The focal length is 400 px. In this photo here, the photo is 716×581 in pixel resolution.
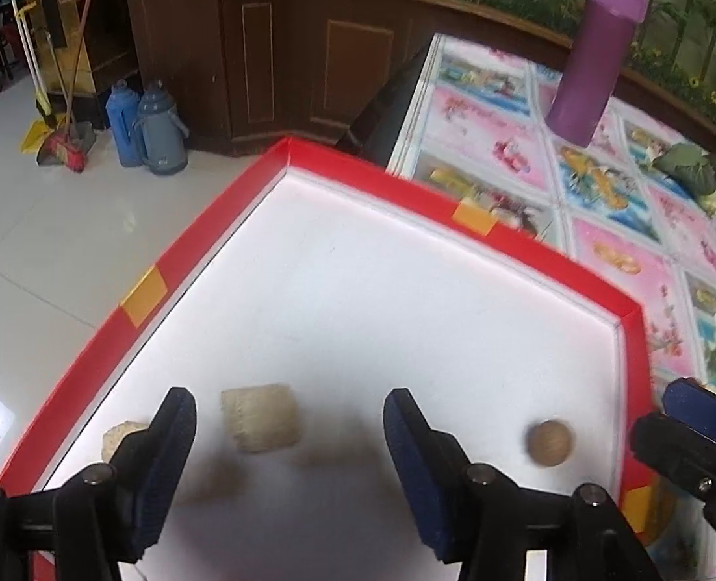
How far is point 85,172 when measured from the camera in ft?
4.466

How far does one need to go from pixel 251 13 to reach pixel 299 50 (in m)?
0.225

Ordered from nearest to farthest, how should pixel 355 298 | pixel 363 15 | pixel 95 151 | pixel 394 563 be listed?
pixel 394 563
pixel 355 298
pixel 363 15
pixel 95 151

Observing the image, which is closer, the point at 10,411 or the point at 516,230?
the point at 516,230

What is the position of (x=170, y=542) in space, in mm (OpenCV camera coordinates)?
(-67, 97, 118)

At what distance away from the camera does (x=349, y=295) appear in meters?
0.203

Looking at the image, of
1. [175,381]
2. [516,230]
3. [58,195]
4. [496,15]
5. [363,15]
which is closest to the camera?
[175,381]

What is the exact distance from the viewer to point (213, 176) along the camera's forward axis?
1.415 m

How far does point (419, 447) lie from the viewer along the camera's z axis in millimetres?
91

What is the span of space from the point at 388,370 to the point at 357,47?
1.298m

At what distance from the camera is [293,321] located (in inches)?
7.37

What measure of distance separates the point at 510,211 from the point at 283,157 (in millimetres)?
175

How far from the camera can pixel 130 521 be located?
61mm

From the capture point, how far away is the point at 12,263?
1034 mm

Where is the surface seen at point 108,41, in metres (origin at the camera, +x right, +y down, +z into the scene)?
(-1.087, -1.171, 1.315)

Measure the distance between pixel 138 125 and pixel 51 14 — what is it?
837 millimetres

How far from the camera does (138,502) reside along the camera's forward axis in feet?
0.212

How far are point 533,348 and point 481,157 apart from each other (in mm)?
191

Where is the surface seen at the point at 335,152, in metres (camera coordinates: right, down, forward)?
(-0.012, -0.083, 0.231)

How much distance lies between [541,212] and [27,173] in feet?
6.626

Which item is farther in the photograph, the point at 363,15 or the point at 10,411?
the point at 363,15

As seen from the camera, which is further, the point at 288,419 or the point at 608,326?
the point at 608,326

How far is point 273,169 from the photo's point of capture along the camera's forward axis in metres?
0.229
